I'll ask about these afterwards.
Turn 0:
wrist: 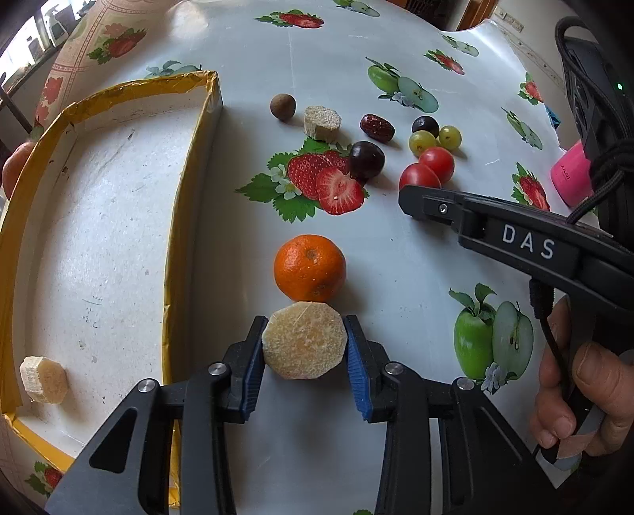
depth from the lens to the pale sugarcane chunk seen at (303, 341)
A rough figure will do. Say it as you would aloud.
ten centimetres
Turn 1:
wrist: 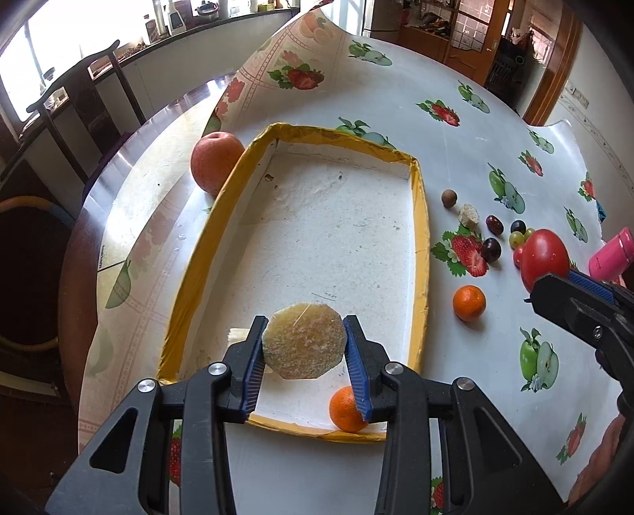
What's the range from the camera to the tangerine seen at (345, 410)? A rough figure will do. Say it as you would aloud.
fifteen centimetres
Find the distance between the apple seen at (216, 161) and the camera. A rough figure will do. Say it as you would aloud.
twenty-three centimetres
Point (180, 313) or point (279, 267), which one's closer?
point (180, 313)
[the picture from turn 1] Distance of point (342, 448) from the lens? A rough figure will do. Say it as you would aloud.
fifteen centimetres
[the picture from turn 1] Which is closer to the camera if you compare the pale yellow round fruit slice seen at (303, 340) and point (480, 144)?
the pale yellow round fruit slice seen at (303, 340)
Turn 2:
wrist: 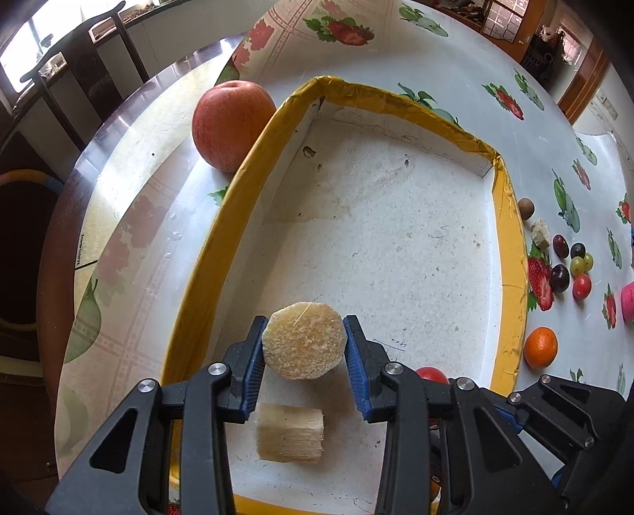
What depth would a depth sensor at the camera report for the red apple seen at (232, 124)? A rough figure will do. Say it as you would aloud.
fourteen centimetres
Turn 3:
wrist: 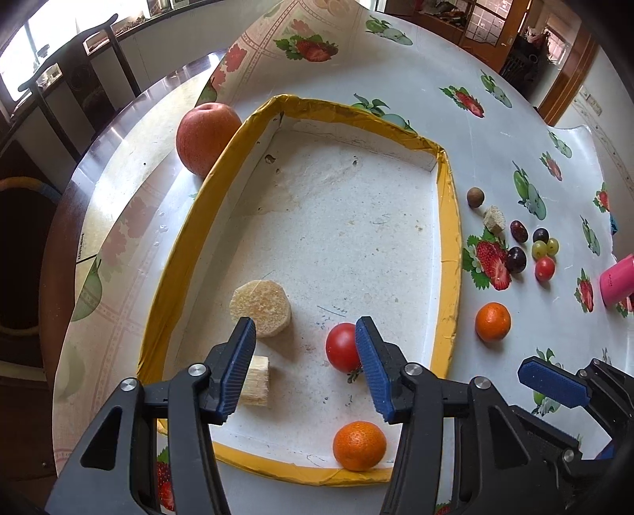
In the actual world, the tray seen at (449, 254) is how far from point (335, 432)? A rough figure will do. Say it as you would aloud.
sixteen centimetres
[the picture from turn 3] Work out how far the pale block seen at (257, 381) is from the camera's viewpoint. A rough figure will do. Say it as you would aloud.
thirteen centimetres
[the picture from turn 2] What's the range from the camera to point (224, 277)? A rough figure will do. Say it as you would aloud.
thirteen centimetres
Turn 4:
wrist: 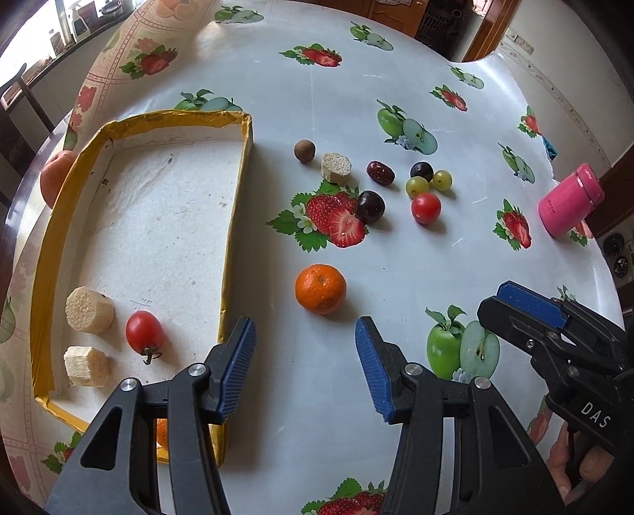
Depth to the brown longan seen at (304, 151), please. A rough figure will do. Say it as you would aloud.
twenty-two centimetres
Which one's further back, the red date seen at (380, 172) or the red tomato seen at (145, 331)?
the red date
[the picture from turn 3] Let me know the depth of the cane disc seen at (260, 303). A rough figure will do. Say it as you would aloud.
fifteen centimetres
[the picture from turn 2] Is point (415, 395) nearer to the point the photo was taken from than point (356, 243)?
yes
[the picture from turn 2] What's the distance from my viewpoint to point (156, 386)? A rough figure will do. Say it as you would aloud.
six centimetres
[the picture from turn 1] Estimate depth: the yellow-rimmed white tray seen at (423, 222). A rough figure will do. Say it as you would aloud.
twenty-two centimetres
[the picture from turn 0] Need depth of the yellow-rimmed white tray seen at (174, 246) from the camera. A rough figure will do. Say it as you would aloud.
ten centimetres
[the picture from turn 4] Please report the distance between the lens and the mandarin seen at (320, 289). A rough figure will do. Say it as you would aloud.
sixteen centimetres
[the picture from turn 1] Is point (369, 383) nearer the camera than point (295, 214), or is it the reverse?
point (369, 383)
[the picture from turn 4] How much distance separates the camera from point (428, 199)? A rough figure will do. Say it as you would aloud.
twenty centimetres
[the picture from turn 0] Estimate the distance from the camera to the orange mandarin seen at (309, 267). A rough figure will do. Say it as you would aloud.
eleven centimetres
